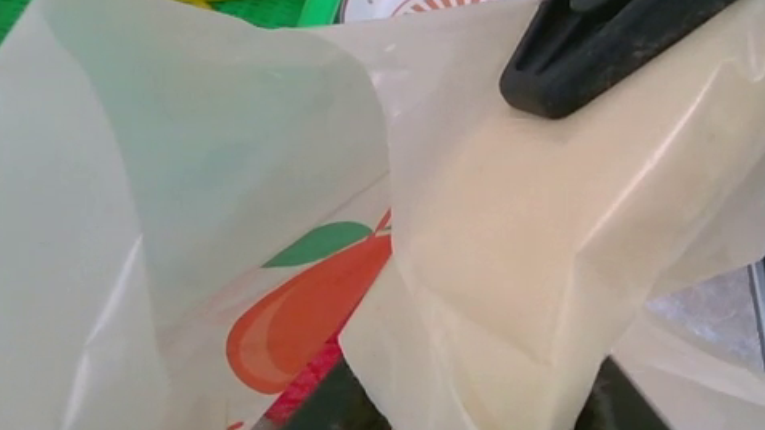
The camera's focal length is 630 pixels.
(1) How far is the bunched handle strip at pixel [497, 286] from the fingertips, broken down into sideways, up-down and forward-back in inches? Reply in plain English.
Solution: Go 0.1 in to the right, 0.7 in up and 0.2 in back.
